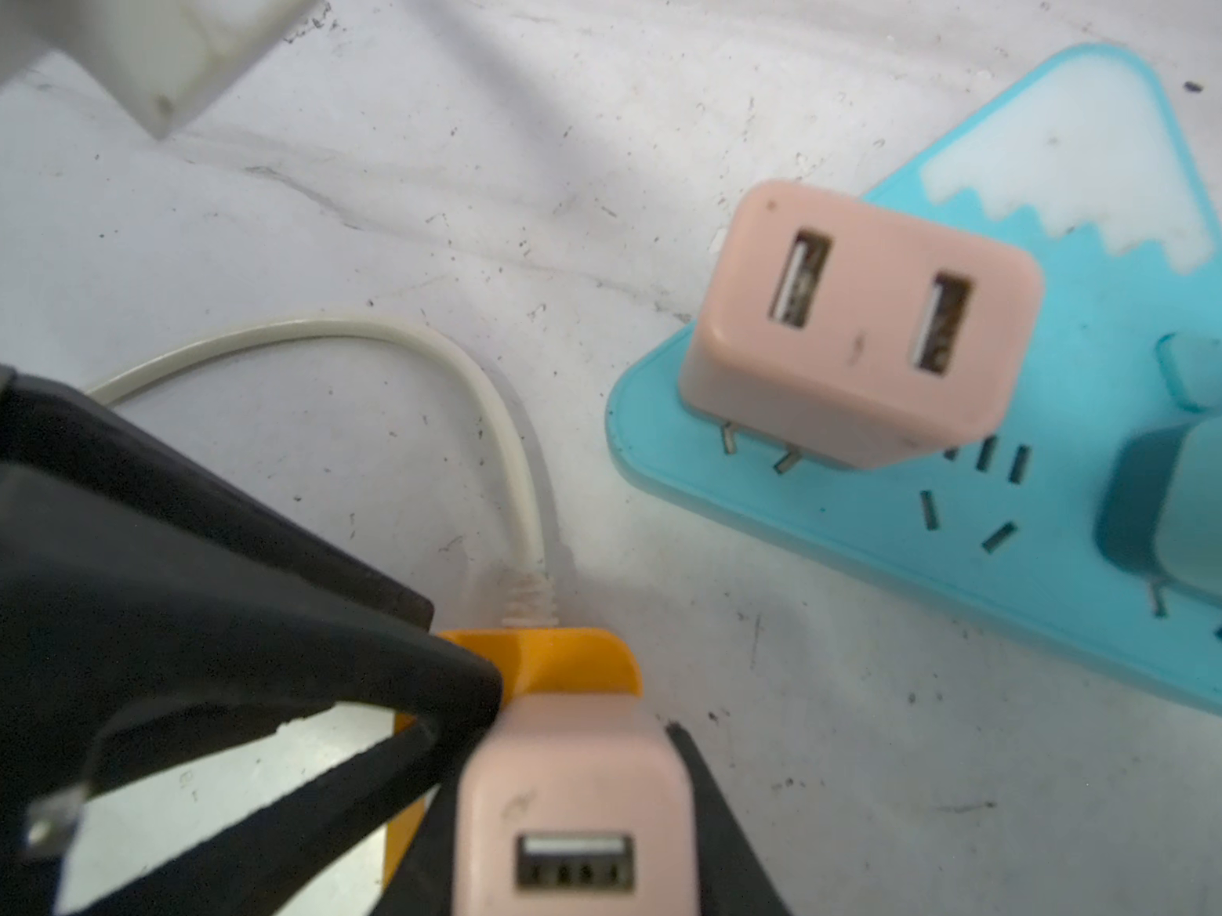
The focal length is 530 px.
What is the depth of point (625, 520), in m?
0.142
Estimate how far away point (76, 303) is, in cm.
17.1
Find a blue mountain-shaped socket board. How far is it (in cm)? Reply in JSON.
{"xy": [1032, 579], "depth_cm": 10.3}
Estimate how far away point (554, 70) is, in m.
0.187
